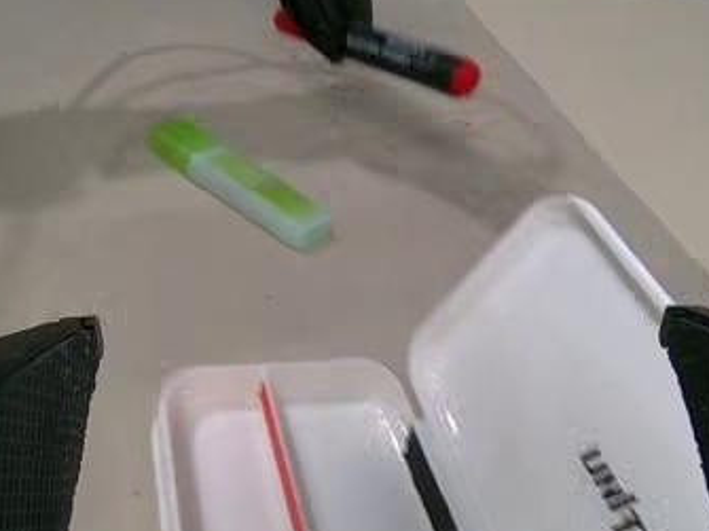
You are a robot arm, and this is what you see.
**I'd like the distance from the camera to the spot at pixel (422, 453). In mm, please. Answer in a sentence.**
From the lens, the spot at pixel (422, 453) is about 302 millimeters away.

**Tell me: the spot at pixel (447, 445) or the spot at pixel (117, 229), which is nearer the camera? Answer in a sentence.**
For the spot at pixel (447, 445) versus the spot at pixel (117, 229), closer to the camera is the spot at pixel (447, 445).

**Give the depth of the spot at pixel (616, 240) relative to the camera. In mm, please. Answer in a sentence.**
The camera's distance to the spot at pixel (616, 240) comes out to 270 millimeters.

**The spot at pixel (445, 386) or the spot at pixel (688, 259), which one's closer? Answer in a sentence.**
Weighing the spot at pixel (688, 259) against the spot at pixel (445, 386) for camera distance, the nearer is the spot at pixel (445, 386).

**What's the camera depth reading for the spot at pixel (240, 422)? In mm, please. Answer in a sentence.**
The distance between the lens and the spot at pixel (240, 422) is 304 millimeters.

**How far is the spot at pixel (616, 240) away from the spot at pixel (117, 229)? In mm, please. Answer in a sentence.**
Measured point to point, the spot at pixel (616, 240) and the spot at pixel (117, 229) are 224 millimeters apart.

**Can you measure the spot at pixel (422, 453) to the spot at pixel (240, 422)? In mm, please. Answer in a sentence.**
Going straight from the spot at pixel (422, 453) to the spot at pixel (240, 422) covers 67 millimeters.

